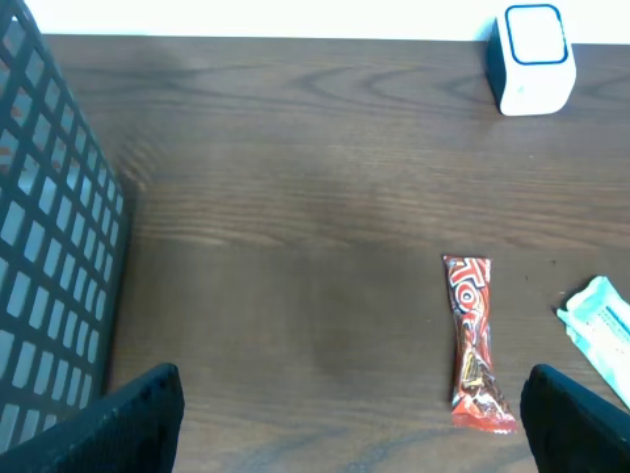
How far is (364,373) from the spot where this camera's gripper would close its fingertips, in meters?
0.314

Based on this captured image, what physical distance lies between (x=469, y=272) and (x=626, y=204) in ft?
0.756

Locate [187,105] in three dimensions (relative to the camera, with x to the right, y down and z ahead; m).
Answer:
(-0.166, -0.171, 0.573)

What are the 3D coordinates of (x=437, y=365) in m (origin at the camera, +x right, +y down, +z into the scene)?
(0.115, 0.121, 0.390)

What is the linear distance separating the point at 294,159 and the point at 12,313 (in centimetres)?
32.7

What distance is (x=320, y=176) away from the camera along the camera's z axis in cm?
50.5

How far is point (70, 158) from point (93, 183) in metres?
0.043

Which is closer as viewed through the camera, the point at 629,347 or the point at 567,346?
the point at 629,347

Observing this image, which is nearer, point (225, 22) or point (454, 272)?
point (454, 272)

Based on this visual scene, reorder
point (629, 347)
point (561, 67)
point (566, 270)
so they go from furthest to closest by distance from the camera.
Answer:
point (561, 67), point (566, 270), point (629, 347)

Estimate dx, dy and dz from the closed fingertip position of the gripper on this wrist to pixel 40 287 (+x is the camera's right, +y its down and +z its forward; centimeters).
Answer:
(-19.1, 0.0, 20.6)

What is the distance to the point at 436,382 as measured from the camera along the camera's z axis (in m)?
0.383

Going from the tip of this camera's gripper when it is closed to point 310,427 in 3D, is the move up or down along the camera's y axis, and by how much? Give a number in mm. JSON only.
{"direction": "down", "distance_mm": 133}

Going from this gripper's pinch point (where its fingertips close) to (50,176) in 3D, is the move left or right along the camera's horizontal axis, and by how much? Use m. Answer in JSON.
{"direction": "left", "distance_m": 0.193}

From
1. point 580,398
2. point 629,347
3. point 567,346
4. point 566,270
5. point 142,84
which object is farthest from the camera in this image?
point 142,84

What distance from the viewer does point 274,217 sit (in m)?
0.481

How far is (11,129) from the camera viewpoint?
0.895 feet

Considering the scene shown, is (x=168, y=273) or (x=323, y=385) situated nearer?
(x=323, y=385)

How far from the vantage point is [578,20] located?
0.580 meters

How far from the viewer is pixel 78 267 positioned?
13.91 inches

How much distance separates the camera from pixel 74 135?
349 mm

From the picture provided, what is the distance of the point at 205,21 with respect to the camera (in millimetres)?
631

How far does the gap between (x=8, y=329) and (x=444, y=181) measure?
0.420 metres

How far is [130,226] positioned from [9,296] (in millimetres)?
224

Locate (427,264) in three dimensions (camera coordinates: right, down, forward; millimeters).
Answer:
(119, 30, 442)

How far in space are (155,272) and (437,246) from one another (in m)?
0.298

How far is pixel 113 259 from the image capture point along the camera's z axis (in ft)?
1.401
